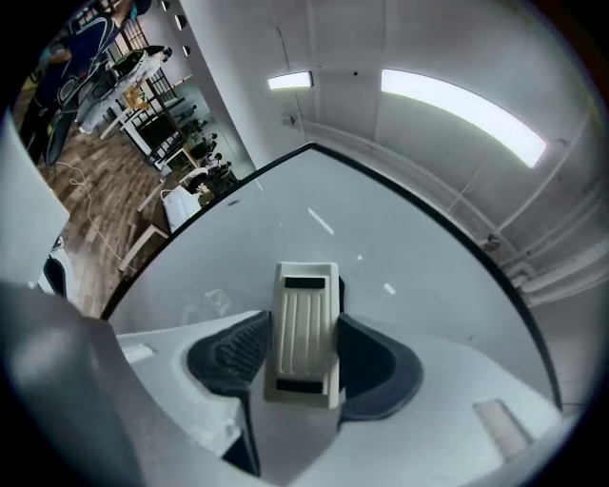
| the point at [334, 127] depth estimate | 90 inches |
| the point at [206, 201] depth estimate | 73 inches |
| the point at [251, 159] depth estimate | 146 inches |
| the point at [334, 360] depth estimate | 3 inches |
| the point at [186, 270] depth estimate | 7 inches |
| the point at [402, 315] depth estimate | 4 inches |
